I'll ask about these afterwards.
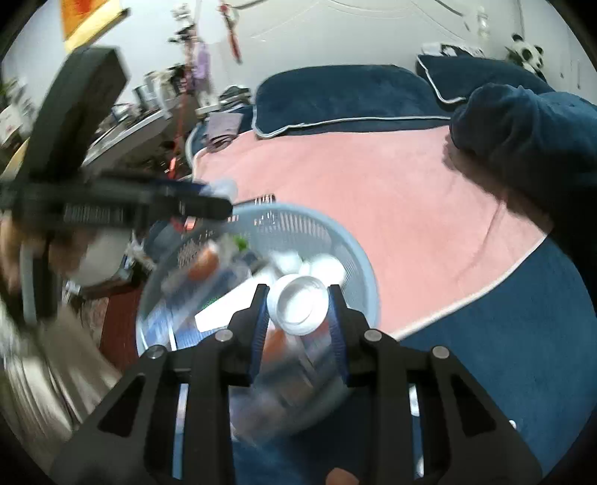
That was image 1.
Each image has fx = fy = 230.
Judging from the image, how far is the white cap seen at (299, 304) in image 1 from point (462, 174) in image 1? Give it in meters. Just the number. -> 0.480
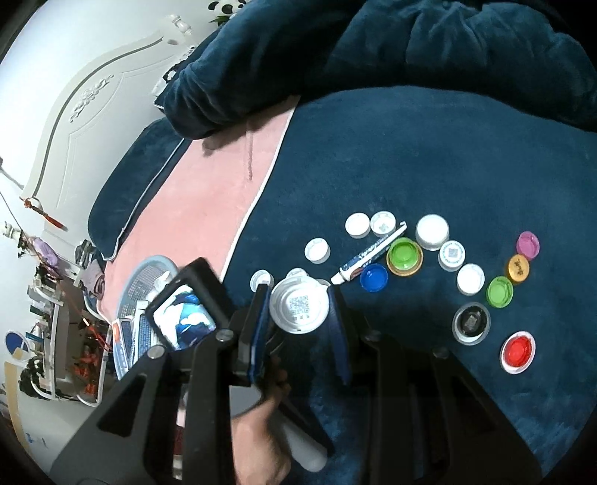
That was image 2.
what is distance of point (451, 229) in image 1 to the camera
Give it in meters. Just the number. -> 0.299
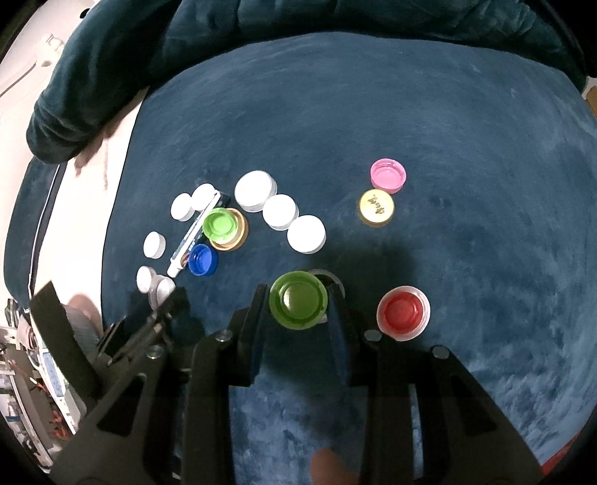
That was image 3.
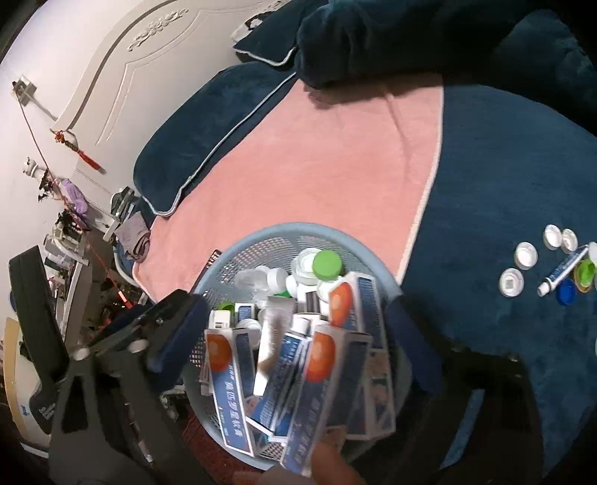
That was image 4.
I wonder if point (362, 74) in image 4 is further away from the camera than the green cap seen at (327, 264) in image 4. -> Yes.
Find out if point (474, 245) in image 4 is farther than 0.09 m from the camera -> Yes.
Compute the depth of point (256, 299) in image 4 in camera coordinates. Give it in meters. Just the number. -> 0.286
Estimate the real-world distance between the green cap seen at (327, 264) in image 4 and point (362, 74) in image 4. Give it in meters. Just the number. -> 0.398
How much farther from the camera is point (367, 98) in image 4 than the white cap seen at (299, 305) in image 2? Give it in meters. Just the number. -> 0.304
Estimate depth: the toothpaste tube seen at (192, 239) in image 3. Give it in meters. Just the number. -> 0.210
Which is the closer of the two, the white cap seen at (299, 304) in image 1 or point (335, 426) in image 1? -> white cap seen at (299, 304) in image 1
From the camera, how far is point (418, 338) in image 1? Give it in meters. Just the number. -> 0.210
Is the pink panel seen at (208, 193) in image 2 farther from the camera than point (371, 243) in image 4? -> Yes.
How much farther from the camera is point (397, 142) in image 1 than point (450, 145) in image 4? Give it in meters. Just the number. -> 0.208
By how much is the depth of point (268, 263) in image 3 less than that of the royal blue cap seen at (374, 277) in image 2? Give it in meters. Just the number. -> 0.035
